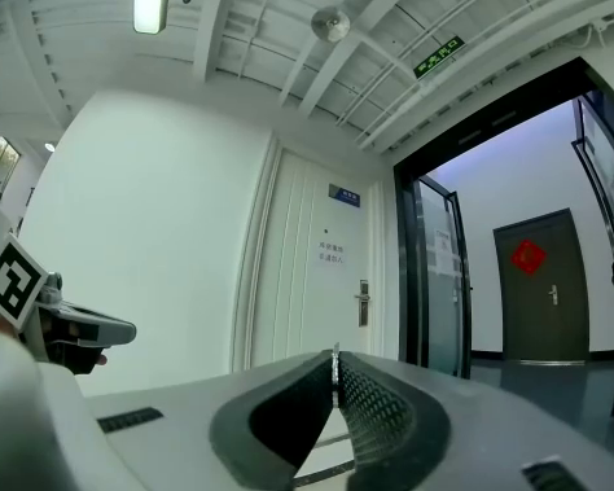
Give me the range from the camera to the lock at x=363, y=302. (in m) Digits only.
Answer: 1.35
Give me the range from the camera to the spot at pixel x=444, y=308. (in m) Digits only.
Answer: 1.43
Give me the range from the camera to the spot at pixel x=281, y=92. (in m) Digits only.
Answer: 1.43
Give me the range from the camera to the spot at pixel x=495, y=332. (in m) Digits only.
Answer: 2.23
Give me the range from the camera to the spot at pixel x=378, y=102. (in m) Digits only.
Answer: 1.49
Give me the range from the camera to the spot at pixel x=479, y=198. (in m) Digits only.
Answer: 3.02
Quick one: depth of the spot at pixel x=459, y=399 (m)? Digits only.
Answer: 0.04
